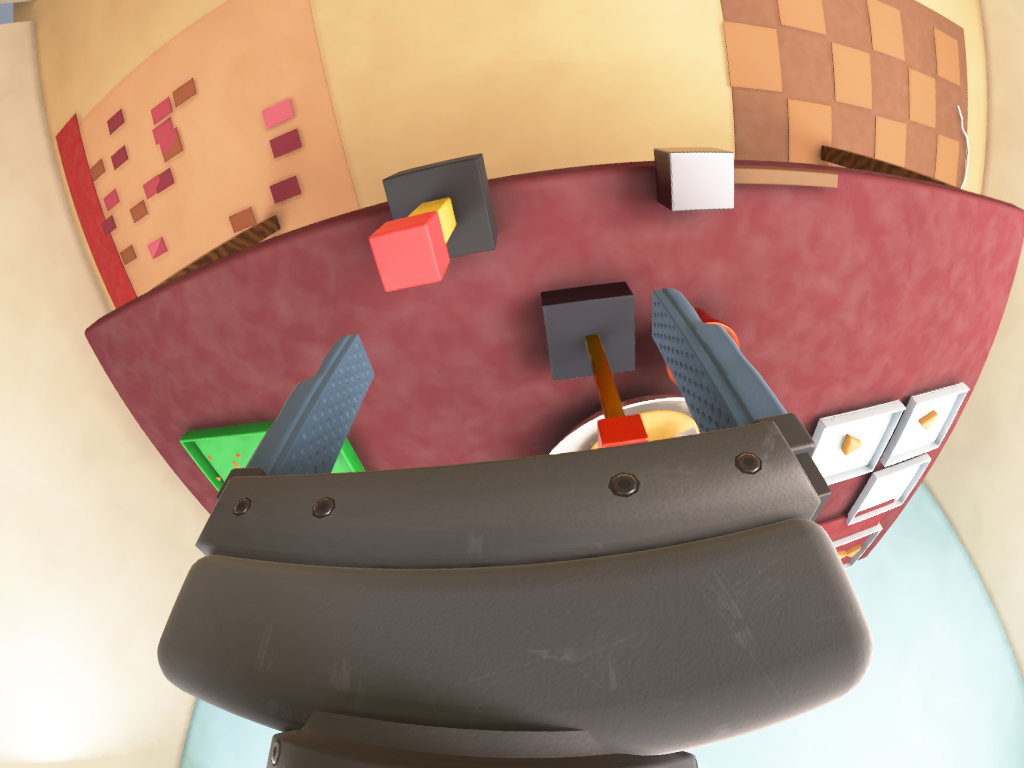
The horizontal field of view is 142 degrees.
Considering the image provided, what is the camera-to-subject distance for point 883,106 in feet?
2.42

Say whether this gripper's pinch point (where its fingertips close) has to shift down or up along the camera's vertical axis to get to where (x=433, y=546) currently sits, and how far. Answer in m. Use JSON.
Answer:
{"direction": "down", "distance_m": 0.043}

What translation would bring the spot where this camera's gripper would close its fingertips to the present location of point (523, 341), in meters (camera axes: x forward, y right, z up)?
(0.350, 0.017, 0.033)

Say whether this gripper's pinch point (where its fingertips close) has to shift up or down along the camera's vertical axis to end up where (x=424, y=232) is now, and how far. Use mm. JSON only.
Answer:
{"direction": "up", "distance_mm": 74}

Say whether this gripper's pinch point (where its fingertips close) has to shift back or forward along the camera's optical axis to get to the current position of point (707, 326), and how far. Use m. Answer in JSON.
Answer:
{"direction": "back", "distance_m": 0.039}

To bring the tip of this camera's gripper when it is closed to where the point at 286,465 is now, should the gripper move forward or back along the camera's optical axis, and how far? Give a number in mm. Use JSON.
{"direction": "back", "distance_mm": 54}

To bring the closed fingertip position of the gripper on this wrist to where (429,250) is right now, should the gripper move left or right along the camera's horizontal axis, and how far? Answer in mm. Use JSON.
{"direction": "left", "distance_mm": 48}

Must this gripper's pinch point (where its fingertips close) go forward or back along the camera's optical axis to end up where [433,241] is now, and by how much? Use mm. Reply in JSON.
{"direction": "forward", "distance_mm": 94}

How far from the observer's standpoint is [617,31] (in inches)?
30.07

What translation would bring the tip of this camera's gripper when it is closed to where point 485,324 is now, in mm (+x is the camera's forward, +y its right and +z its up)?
(336, -29, 52)

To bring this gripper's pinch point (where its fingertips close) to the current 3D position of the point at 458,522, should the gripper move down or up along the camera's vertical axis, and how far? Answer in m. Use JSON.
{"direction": "down", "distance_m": 0.040}

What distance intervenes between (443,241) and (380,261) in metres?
0.05

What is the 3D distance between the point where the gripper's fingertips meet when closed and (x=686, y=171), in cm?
30.4

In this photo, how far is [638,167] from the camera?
1.241ft

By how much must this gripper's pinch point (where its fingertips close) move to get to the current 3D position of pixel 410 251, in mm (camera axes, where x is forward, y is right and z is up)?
(92, -61, 64)

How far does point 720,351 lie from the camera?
4.01 inches

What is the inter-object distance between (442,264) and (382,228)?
0.05 m

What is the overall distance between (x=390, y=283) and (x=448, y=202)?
12.1cm

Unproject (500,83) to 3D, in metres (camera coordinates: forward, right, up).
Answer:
(0.866, -0.030, 0.774)

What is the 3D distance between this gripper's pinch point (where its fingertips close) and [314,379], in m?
0.07
